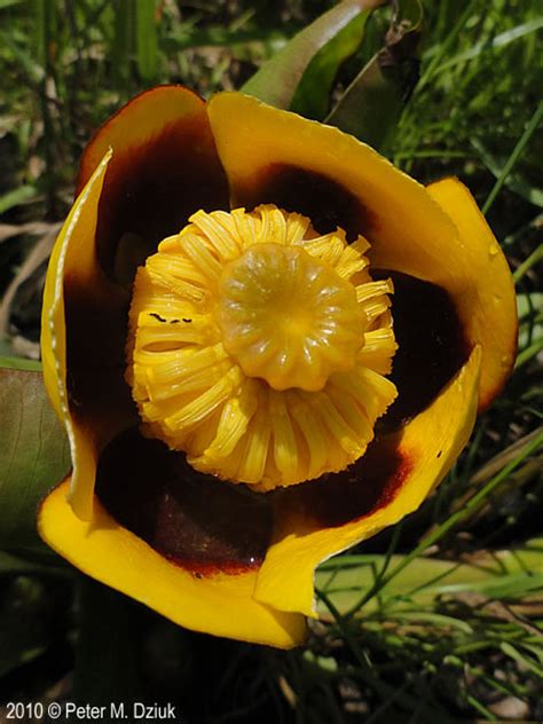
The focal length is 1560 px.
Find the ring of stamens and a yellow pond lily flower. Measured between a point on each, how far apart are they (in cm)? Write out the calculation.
Ring of stamens: at (261, 347), depth: about 13.6 cm
Yellow pond lily flower: at (259, 356), depth: about 13.6 cm
Gap across the image: about 0.1 cm
Depth gap = 13.6 - 13.6 = 0.0 cm
Straight-line distance = sqrt(gap across the image^2 + depth gap^2) = sqrt(0.1^2 + 0.0^2) = 0.1 cm
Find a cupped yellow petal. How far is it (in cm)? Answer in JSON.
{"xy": [65, 337], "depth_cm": 13.7}
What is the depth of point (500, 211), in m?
0.194
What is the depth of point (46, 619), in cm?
17.3
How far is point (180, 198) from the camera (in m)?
0.151
